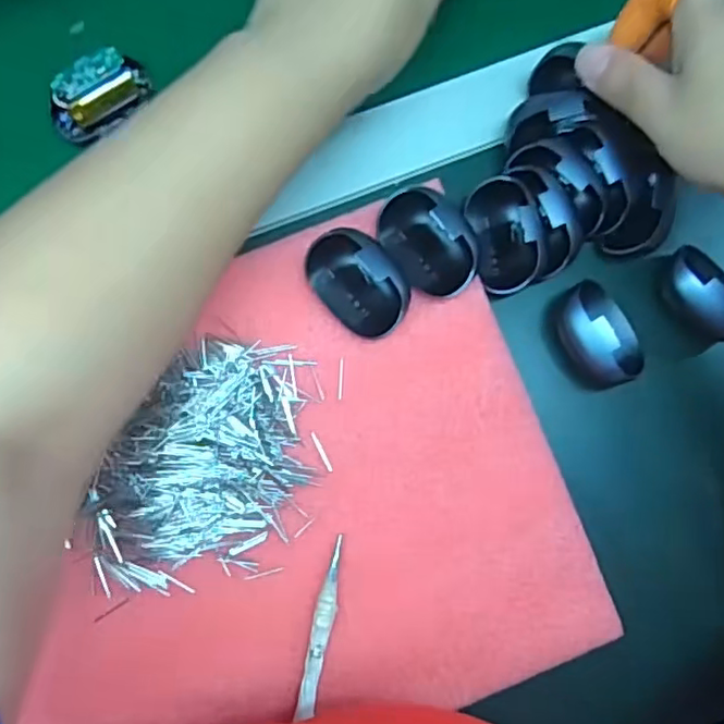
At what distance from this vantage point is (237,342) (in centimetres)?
34.9

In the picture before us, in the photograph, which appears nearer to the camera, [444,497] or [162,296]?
[162,296]

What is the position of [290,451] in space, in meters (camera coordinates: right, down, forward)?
(-0.038, 0.047, 0.342)

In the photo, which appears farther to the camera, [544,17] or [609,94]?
[544,17]

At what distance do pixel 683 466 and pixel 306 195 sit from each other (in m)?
0.258

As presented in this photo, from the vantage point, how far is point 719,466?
1.246 feet

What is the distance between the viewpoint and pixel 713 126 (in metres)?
0.316

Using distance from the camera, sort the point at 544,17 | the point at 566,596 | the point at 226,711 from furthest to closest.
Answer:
the point at 544,17, the point at 566,596, the point at 226,711

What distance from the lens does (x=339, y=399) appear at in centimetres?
35.1

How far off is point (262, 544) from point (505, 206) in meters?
0.220

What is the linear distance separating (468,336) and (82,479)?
0.211 m

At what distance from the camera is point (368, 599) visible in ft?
1.110

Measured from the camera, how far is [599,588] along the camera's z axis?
35.2 cm

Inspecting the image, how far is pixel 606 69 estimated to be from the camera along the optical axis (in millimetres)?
353

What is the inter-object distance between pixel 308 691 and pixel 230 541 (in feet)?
0.284

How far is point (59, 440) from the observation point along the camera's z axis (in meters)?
0.225

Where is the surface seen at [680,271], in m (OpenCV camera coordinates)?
(0.169, -0.045, 0.373)

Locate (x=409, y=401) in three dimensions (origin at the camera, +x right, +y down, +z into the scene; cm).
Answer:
(2.5, 2.2, 35.5)

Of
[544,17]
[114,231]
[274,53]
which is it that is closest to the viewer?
[114,231]

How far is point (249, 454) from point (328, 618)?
0.093 meters

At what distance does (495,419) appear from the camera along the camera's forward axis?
35.6 cm

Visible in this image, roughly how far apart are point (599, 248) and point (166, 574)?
0.952ft
